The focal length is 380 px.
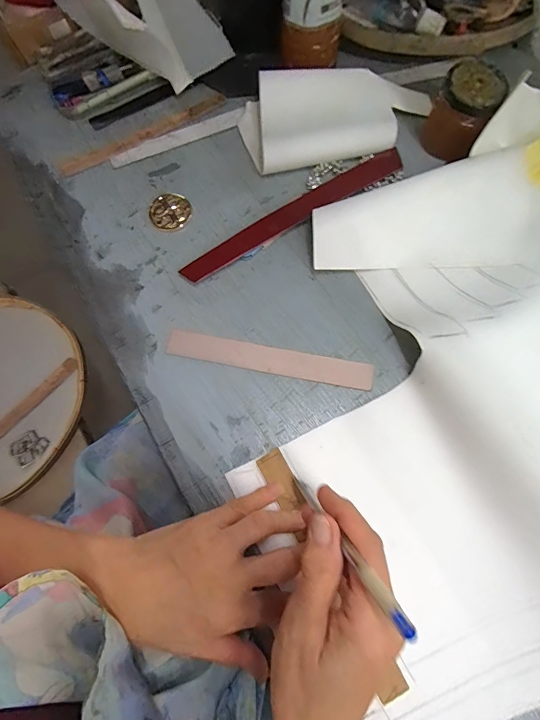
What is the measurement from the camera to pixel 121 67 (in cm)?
44.9

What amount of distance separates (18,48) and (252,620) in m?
0.67

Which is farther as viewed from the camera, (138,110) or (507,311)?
(138,110)

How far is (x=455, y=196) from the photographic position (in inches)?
14.52

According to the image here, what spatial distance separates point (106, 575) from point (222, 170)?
39.8 centimetres

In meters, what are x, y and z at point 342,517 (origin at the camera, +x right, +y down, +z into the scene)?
(0.046, 0.099, 0.239)

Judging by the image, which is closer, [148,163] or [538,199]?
[538,199]

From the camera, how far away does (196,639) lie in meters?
0.26

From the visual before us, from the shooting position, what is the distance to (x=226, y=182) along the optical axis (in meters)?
0.42

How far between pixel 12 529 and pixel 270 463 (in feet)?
0.64

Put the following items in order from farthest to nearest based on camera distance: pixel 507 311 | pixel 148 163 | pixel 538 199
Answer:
pixel 148 163
pixel 538 199
pixel 507 311

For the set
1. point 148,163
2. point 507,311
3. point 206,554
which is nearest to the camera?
point 206,554

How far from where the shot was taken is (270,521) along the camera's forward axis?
274mm

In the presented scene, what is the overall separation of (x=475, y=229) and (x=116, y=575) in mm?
422

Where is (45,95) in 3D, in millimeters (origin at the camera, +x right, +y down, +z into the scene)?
(-270, -319, 458)

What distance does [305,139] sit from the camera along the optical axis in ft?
1.35

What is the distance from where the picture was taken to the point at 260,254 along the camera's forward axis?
389mm

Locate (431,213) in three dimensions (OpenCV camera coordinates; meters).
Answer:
(0.158, -0.144, 0.372)

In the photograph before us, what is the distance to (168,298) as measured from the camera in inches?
15.06

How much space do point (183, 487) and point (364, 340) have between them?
0.692ft

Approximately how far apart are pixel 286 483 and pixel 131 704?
16.9cm

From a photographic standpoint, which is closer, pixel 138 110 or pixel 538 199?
pixel 538 199

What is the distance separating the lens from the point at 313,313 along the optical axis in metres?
0.37
